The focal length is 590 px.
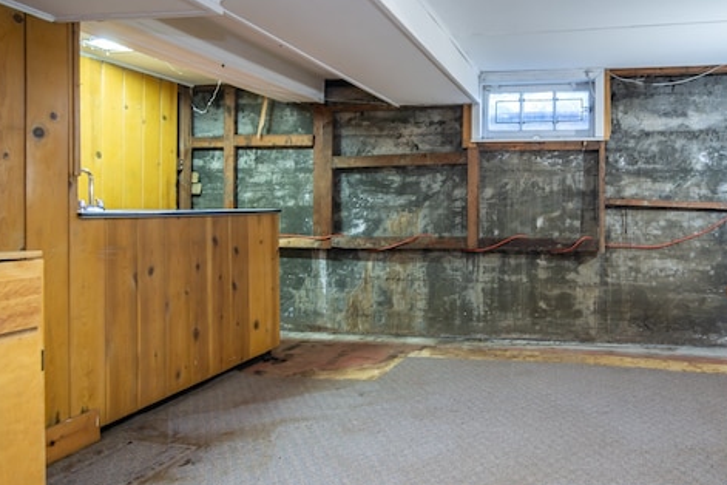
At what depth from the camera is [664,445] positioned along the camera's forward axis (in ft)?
8.46

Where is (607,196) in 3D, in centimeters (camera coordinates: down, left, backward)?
(-36, -194, -466)

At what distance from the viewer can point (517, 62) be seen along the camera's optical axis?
451 cm

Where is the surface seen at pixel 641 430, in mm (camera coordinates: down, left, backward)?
(886, -1313, -2769)

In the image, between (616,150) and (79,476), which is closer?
(79,476)

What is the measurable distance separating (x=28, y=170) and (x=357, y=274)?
3102 millimetres

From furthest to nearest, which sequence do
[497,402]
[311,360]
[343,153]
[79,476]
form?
[343,153] → [311,360] → [497,402] → [79,476]

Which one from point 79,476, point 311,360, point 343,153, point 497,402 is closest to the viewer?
point 79,476

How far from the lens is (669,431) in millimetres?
2743

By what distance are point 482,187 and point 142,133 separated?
2849 mm

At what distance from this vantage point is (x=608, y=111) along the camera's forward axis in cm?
459

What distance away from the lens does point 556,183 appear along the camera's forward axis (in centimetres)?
476

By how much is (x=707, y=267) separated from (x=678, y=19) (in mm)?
2040

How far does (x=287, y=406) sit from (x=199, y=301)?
0.83 meters

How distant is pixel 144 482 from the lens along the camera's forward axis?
89.3 inches

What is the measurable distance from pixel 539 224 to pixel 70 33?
11.7ft

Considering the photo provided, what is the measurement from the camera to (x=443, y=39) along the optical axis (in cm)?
363

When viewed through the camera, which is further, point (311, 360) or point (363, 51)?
point (311, 360)

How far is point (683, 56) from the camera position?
4199 millimetres

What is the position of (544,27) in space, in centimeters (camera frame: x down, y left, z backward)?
(-132, -111, -359)

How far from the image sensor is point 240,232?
392 cm

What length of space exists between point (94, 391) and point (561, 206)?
362 centimetres

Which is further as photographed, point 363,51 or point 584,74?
point 584,74
